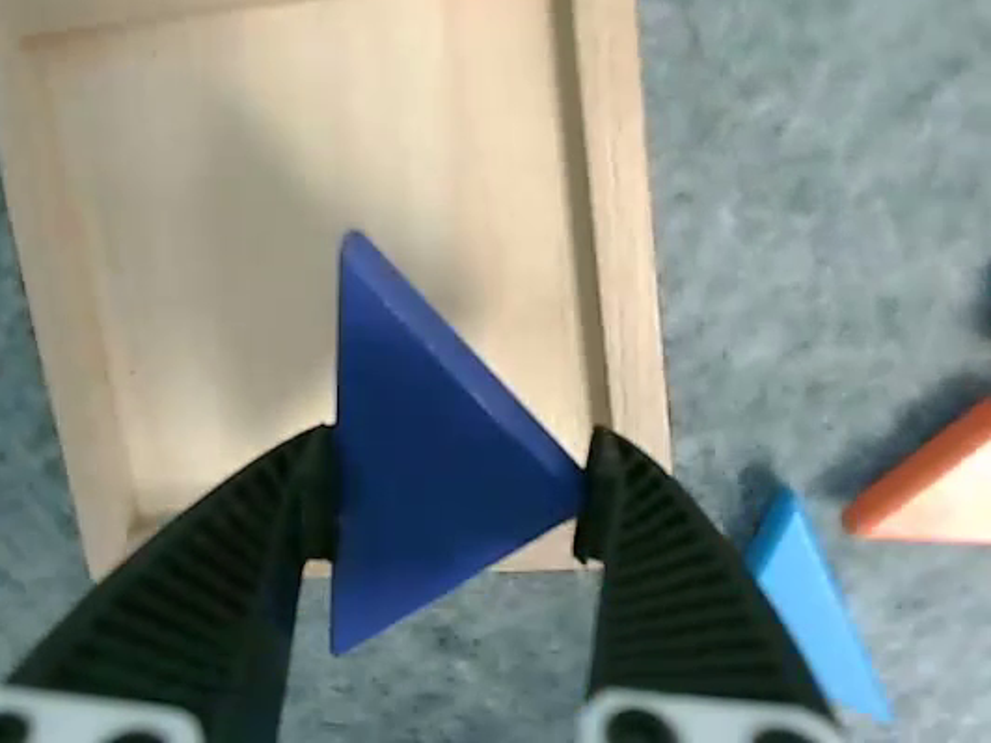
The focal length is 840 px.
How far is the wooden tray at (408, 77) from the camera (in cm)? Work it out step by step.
Physical span ≈ 12.2 cm
Opposite edges: (26, 284), (645, 167)
Apparent span = √((645 − 26)² + (284 − 167)²) = 630 px
Depth = focal length × physical span / apparent span = 840 × 12.2 / 630 = 16.3 cm
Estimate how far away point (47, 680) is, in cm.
7.6
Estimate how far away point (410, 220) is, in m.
0.159
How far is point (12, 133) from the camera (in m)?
0.163
